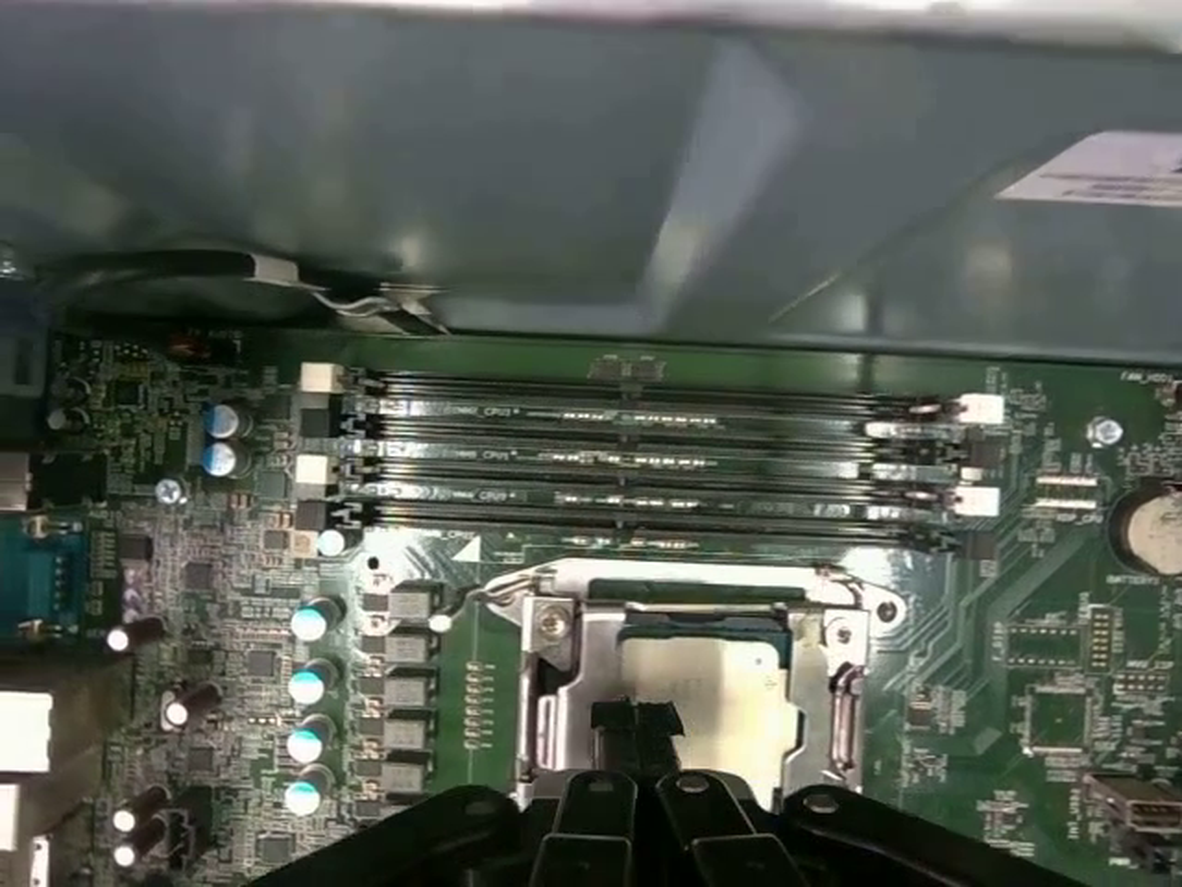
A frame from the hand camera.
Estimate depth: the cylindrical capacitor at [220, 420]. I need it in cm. 17.2 centimeters
